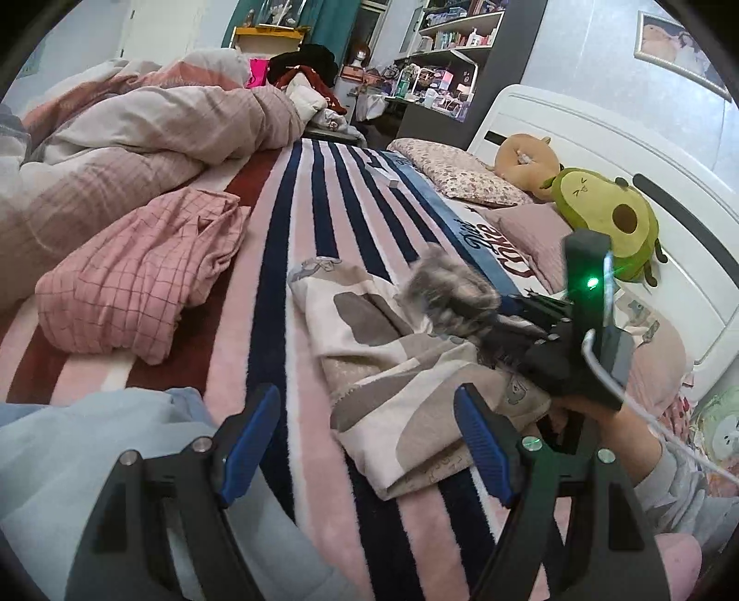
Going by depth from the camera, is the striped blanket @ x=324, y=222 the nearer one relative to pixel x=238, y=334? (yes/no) no
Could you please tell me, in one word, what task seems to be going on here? Folding
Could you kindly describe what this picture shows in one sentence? The picture shows a bedroom with a striped bed covered in fabric items, pillows and plush toys along a white headboard, and cluttered shelves in the background.
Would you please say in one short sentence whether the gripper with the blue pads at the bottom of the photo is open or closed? The gripper is open.
